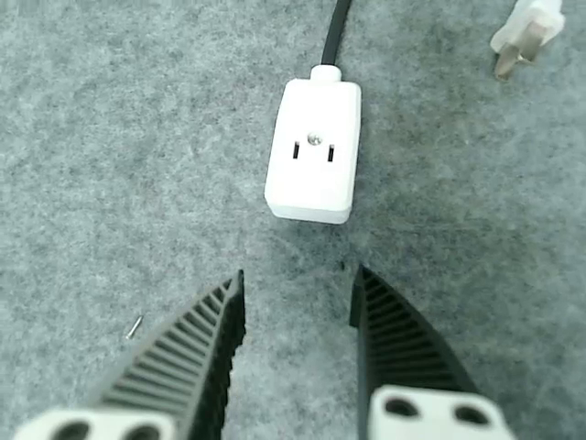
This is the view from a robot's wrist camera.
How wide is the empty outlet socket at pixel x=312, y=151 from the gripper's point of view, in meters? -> Roughly 0.029 m
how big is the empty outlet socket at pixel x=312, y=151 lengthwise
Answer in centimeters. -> Roughly 5.8 cm
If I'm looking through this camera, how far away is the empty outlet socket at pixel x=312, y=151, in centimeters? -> Roughly 13.9 cm
